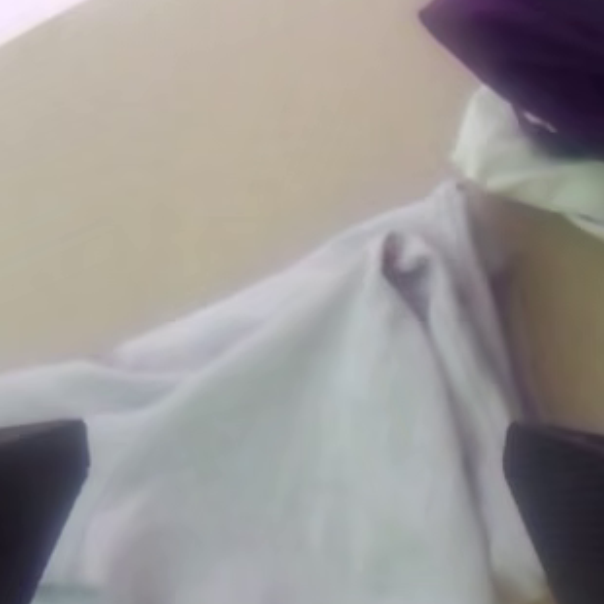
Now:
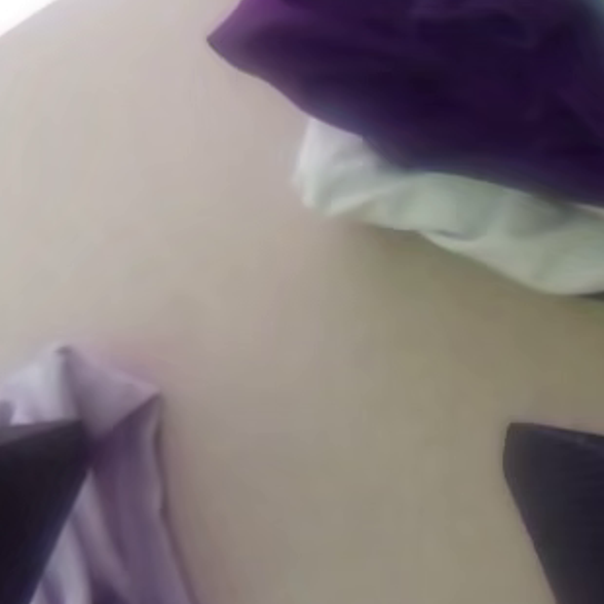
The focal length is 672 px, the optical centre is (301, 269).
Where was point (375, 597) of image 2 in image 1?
[483, 547]
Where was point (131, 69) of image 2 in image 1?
[276, 27]
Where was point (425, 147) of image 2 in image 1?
[599, 140]
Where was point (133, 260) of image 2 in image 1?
[272, 209]
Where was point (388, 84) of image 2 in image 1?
[578, 80]
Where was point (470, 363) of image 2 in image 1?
[592, 339]
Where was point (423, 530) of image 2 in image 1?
hidden
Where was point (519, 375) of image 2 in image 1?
out of view
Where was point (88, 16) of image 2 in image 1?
out of view
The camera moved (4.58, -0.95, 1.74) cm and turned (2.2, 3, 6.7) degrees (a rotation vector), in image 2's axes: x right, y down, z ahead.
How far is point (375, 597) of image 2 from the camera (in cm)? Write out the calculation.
In image 1: (483, 547)
Lens distortion: too large to triangulate
Depth by eye ~ 22.8 cm
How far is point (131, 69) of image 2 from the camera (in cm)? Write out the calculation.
In image 1: (276, 27)
Lens distortion: too large to triangulate
Depth by eye ~ 35.5 cm
